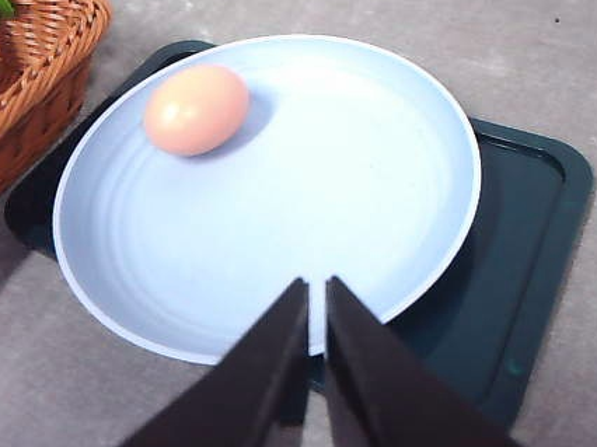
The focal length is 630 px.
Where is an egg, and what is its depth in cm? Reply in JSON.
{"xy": [195, 111], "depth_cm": 31.0}
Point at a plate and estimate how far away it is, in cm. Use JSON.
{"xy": [348, 174], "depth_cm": 31.8}
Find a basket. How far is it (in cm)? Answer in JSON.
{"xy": [45, 90], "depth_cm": 31.2}
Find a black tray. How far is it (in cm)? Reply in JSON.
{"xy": [475, 327], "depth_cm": 26.2}
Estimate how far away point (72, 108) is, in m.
0.36
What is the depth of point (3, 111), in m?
0.30
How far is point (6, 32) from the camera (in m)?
0.39
